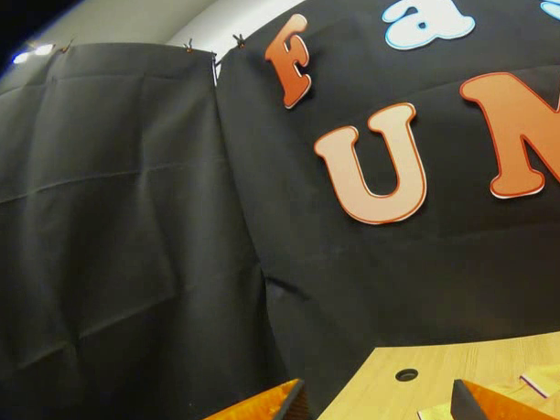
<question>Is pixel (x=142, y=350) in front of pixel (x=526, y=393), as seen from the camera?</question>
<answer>No.</answer>
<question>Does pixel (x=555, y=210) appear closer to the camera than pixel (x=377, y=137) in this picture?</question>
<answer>Yes.</answer>
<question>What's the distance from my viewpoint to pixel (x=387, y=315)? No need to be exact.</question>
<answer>About 26 inches.</answer>
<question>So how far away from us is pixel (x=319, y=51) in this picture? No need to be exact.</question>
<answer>Roughly 31 inches.</answer>
